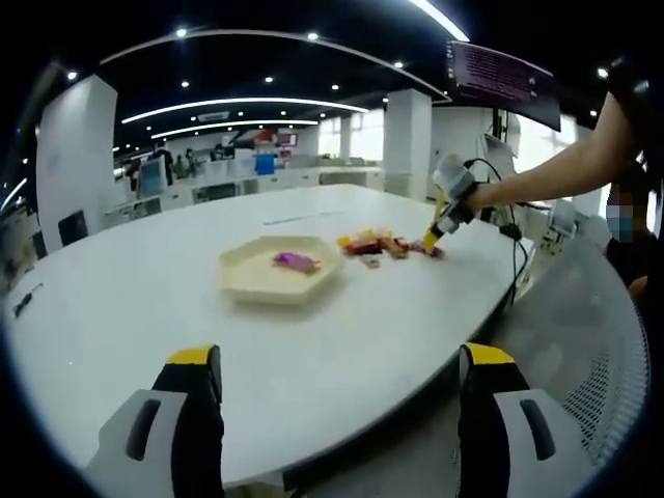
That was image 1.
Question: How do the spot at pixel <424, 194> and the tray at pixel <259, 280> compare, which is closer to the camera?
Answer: The tray at pixel <259, 280>.

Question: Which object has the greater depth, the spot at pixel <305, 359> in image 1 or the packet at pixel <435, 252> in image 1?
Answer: The packet at pixel <435, 252> in image 1.

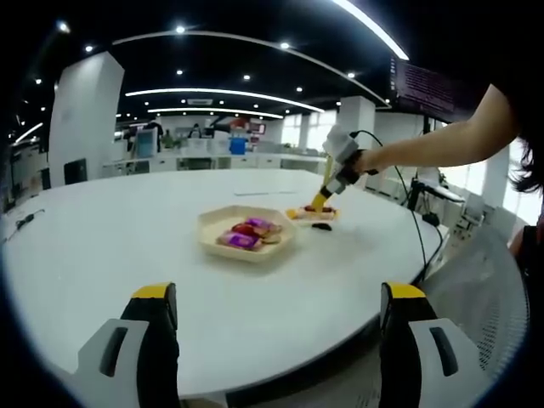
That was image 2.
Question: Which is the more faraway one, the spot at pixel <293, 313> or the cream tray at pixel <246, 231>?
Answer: The cream tray at pixel <246, 231>.

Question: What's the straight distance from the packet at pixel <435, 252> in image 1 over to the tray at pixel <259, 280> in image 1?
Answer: 35.4 centimeters.

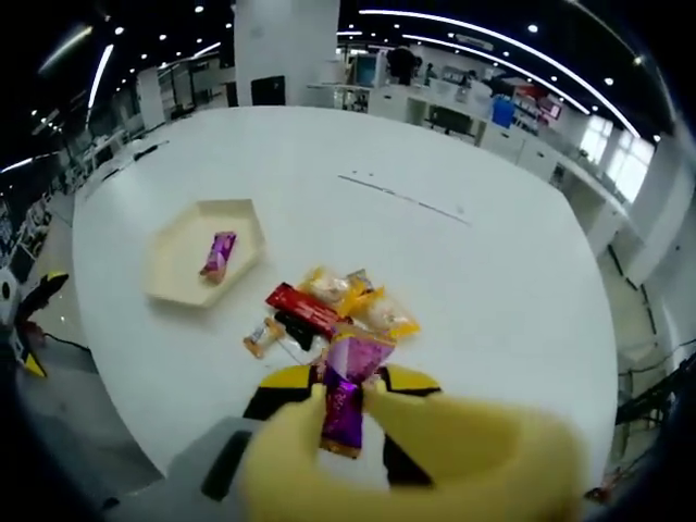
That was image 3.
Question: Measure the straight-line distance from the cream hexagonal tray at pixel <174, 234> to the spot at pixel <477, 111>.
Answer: 241.3 centimeters.

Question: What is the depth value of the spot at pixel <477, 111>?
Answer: 154.0 centimeters.

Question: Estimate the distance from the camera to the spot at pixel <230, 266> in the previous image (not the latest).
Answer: 27.5 centimeters.

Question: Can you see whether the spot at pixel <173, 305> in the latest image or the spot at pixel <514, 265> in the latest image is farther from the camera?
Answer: The spot at pixel <514, 265> in the latest image.

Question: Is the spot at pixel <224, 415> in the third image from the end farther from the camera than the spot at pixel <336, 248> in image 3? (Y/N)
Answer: N.

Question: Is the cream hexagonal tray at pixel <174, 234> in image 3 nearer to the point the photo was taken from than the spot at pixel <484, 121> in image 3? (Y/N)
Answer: Y.

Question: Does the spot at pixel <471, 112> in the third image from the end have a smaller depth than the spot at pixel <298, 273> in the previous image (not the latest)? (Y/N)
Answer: N.

